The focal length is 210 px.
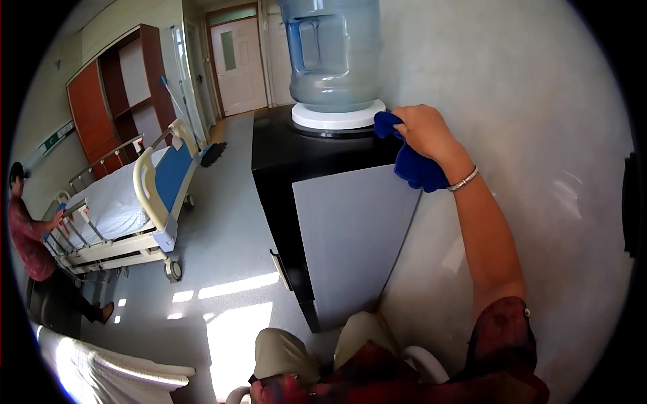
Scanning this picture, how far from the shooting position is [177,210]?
1011 millimetres

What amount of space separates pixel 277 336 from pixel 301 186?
0.482 meters

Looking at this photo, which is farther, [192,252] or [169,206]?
[192,252]

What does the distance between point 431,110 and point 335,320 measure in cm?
88.1

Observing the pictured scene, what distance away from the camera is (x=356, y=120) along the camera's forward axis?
1.125 ft

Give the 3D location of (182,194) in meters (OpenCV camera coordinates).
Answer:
(-0.902, -0.059, 1.105)

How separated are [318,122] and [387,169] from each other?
15.5cm

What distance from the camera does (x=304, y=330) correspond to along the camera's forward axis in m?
0.955

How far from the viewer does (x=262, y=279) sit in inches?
47.50

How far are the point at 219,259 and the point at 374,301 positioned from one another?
1.083 m

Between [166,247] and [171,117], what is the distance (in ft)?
7.121

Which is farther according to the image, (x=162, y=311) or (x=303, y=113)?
(x=162, y=311)

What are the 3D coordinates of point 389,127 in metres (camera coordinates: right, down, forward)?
(0.106, -0.124, 0.307)

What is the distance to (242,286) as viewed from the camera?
44.54 inches

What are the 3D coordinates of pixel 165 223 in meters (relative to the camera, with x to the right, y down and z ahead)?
(-0.837, 0.104, 0.866)

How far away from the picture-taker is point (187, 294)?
1.043 metres

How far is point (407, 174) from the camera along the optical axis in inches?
12.19

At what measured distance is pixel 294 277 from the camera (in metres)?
0.461

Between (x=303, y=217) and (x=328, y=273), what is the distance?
0.754ft

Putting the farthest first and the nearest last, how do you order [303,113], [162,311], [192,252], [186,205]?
[186,205] > [192,252] > [162,311] > [303,113]

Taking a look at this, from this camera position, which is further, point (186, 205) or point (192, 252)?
point (186, 205)

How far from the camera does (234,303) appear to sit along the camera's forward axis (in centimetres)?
104.7

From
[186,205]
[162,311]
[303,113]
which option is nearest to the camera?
[303,113]
